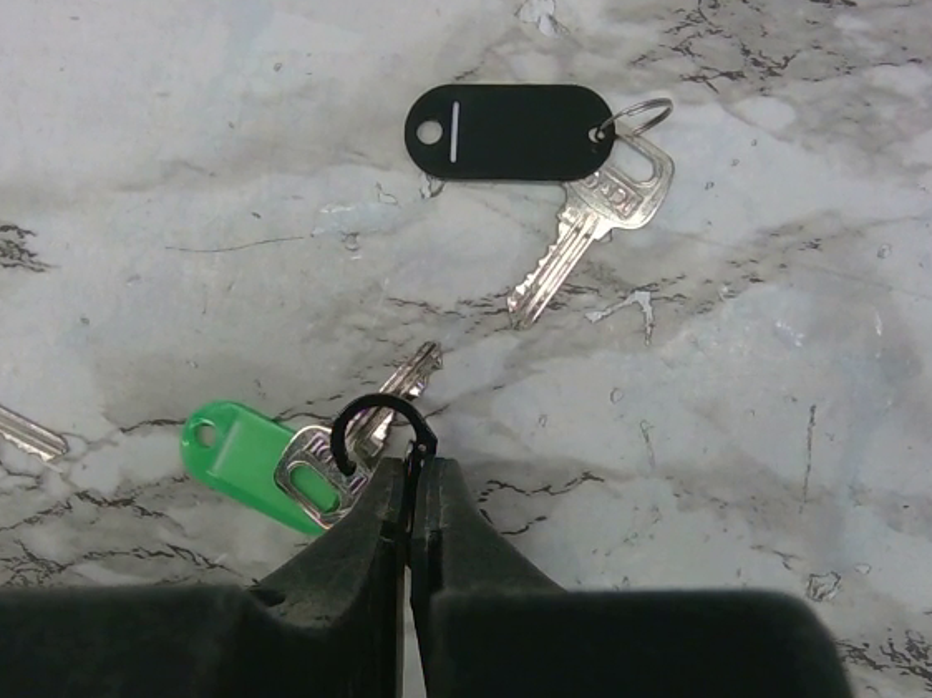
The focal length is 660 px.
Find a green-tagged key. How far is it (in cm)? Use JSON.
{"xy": [276, 470], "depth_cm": 16.4}
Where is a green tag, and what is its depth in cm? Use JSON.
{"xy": [233, 445], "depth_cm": 16.5}
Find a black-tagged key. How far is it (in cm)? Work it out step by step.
Location: (501, 133)
Opposite edges: (405, 133), (596, 133)
Size in pixels = 596 - 405 = 191 px
Actual size ≈ 4.5 cm
Depth = focal length × actual size / size in pixels = 660 × 4.5 / 191 = 15.5 cm
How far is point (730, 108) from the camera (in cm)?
15.1
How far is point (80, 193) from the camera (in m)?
0.164
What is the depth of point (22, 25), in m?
0.162
